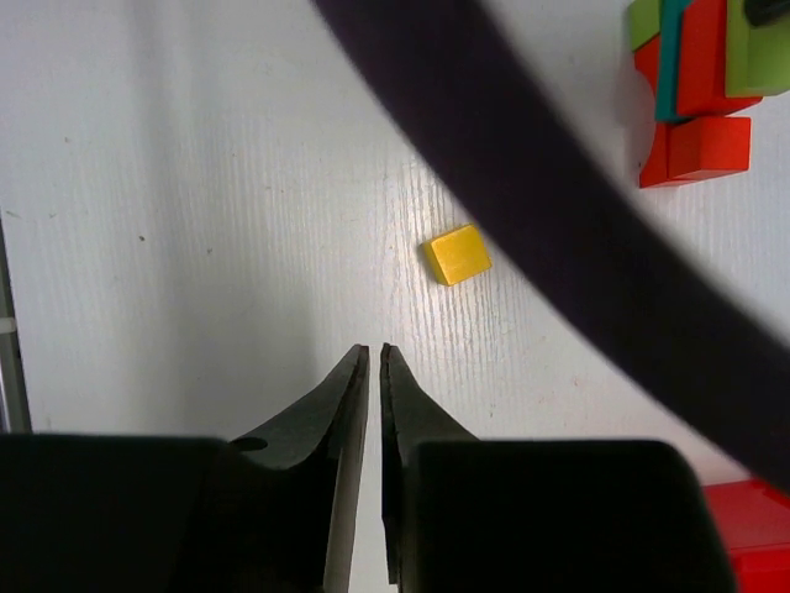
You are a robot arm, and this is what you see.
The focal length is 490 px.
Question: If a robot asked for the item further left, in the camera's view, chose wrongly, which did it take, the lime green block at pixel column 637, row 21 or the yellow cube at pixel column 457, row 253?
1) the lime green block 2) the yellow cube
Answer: 1

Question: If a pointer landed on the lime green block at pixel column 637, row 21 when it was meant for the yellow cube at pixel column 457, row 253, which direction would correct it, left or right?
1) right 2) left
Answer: 2

